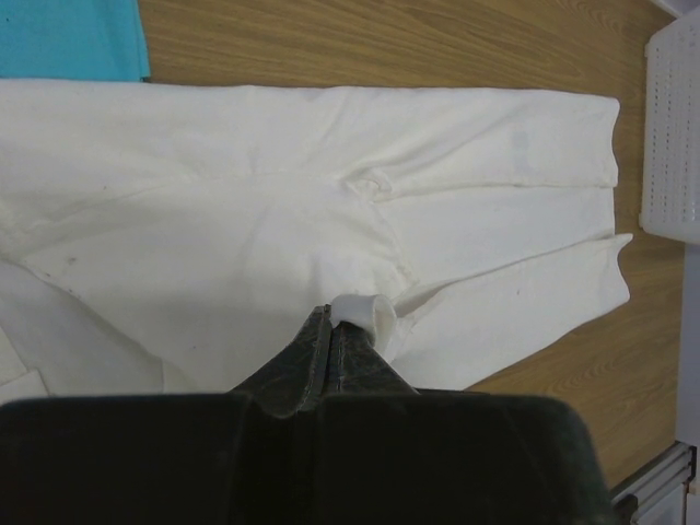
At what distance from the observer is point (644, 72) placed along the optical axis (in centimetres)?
59.5

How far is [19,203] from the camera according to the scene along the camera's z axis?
21.4cm

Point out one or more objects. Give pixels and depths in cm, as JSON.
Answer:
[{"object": "cream shirt", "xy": [219, 186], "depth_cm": 27.0}]

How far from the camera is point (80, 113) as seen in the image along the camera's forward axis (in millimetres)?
215

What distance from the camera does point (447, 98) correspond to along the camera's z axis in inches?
14.42

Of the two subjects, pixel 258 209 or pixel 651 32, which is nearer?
pixel 258 209

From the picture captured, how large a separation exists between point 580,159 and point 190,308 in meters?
0.465

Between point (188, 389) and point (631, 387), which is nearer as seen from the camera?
point (188, 389)

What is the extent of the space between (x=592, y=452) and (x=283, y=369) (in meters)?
0.068

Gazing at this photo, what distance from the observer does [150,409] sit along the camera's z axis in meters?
0.033

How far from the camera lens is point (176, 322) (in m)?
0.255

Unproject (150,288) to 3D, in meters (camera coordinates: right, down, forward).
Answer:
(-0.117, 0.011, 0.247)

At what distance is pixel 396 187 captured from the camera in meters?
0.340

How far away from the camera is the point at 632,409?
2.112 ft

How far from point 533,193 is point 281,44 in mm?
302

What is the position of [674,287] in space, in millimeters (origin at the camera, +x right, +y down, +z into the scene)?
(536, 31, 705)

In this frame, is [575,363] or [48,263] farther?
[575,363]
